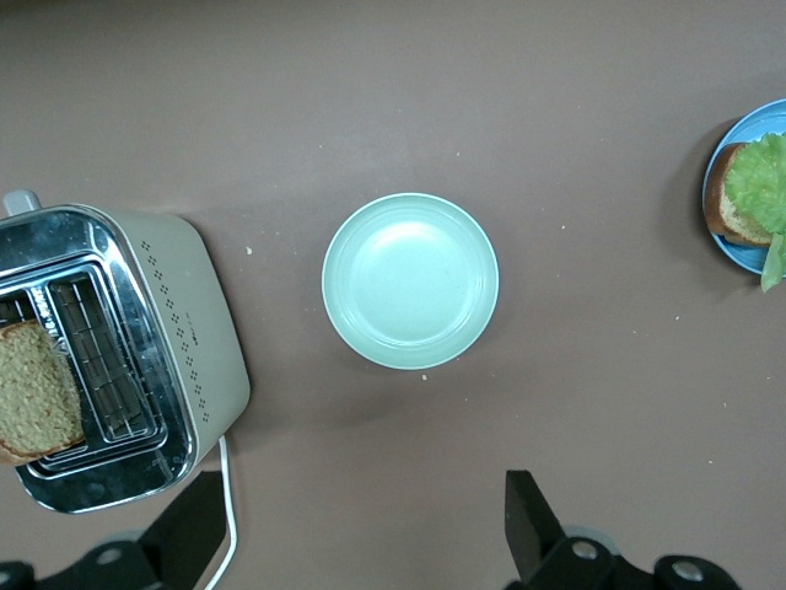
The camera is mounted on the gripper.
Width of the mint plate near (410, 280) greater than 4 inches?
(A) No (B) Yes
(B)
Camera-to-mint plate near (410, 280) range?
(A) 43.1 inches (B) 21.8 inches (C) 11.0 inches
(B)
